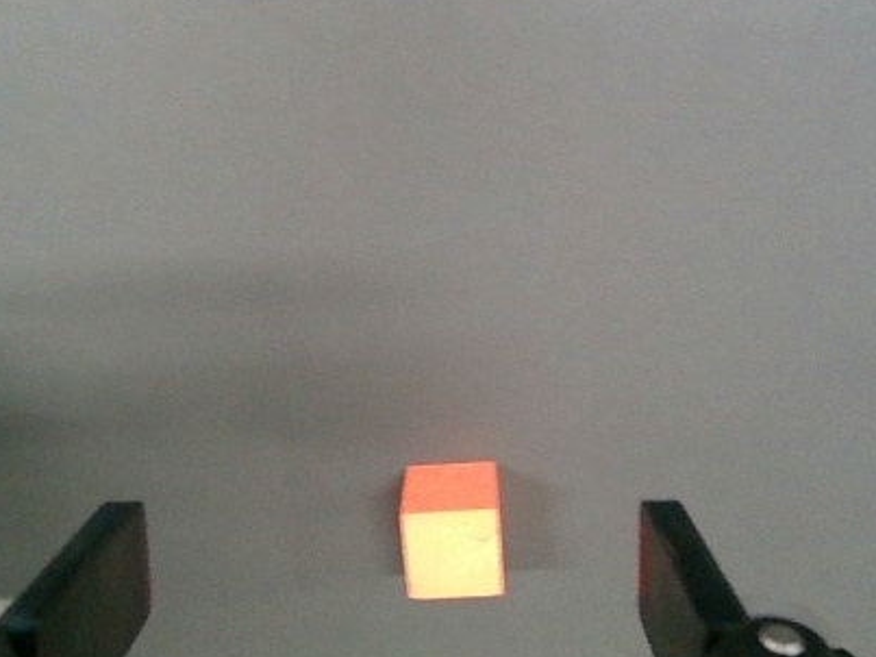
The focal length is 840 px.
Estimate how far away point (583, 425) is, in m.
0.574
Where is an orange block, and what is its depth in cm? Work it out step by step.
Pixel: (453, 523)
Opposite edges: (448, 465), (454, 598)
Size in pixels = sqrt((454 - 448)^2 + (598 - 465)^2) = 133 px
Physical size ≈ 8.4 cm
Depth = focal length * physical size / size in pixels = 840 * 8.4 / 133 = 53.1 cm
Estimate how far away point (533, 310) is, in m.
0.556
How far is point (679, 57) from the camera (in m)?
0.516
